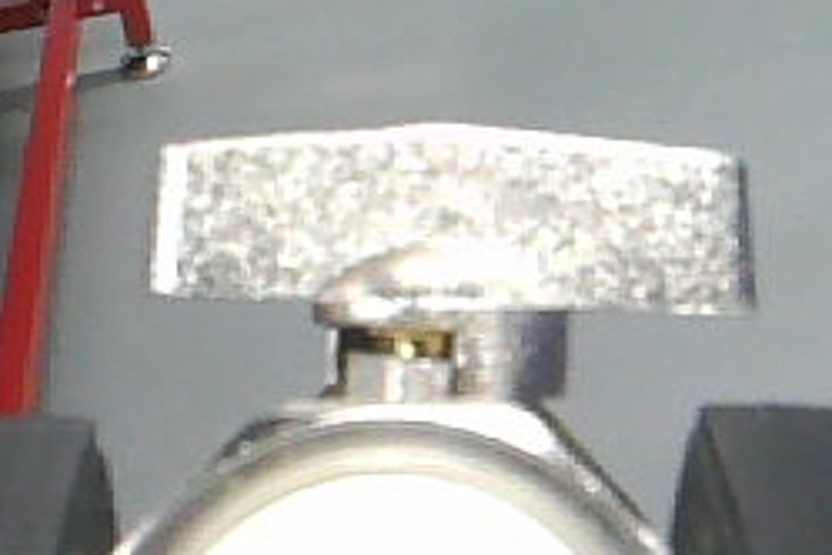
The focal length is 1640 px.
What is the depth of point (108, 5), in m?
2.398
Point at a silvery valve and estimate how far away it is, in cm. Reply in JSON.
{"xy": [446, 249], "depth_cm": 14.5}
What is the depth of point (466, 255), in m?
0.144
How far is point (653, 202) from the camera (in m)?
0.154
